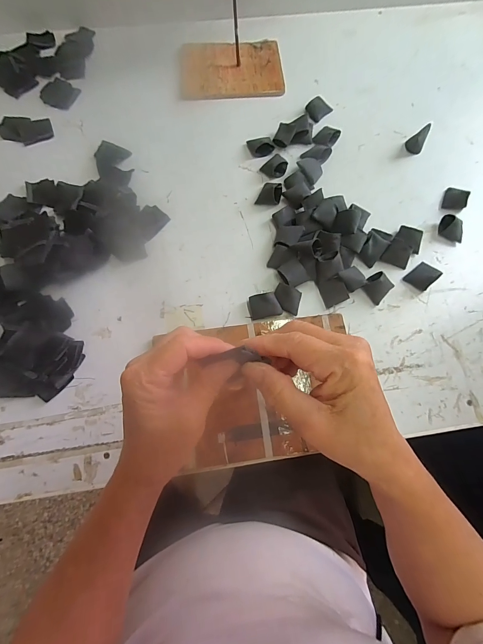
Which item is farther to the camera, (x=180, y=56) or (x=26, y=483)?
(x=180, y=56)

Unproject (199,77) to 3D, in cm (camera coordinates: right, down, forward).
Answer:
(-8.0, -47.0, 59.2)

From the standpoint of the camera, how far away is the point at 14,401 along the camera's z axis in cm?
41.4

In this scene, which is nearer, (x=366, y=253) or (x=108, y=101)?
(x=366, y=253)

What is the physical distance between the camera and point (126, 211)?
0.484m

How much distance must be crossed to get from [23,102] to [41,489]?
66.6 cm

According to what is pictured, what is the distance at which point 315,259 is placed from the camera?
1.507 feet

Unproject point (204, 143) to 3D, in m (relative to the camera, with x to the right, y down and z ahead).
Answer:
(-0.067, -0.323, 0.555)

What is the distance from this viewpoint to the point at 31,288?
1.460ft

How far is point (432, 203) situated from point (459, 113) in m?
0.222

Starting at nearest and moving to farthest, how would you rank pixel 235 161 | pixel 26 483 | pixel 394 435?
pixel 394 435, pixel 26 483, pixel 235 161

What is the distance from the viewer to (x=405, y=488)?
0.635 ft

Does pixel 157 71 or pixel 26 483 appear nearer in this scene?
pixel 26 483

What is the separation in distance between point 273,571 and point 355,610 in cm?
10.2

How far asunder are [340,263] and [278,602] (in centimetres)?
40.3

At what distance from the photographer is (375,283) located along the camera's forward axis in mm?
454

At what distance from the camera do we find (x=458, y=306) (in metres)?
0.473

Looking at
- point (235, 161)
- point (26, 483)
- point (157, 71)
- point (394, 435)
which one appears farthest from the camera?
point (157, 71)

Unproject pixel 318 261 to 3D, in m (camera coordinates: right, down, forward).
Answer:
(0.114, -0.090, 0.459)

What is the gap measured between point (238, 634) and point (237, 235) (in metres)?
0.465

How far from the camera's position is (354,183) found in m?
0.538

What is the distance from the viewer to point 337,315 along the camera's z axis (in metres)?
0.447

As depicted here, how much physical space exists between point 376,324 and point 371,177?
27.2 centimetres
